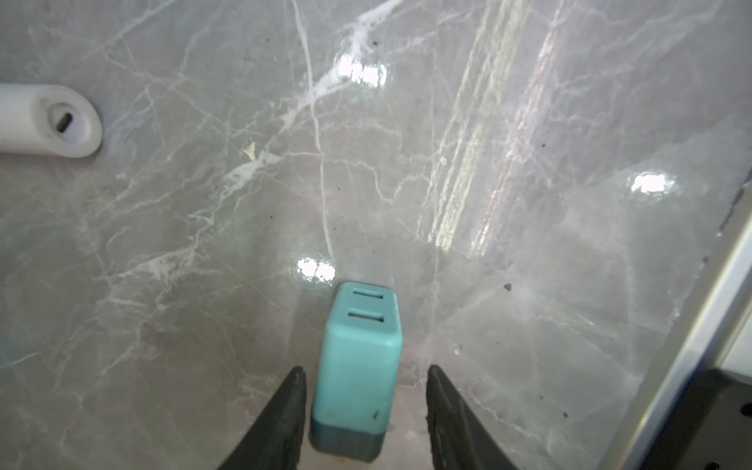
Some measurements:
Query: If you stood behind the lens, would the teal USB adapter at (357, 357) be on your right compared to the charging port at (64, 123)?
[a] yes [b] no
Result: a
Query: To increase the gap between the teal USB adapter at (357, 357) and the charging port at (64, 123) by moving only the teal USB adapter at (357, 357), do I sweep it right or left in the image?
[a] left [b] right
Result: b
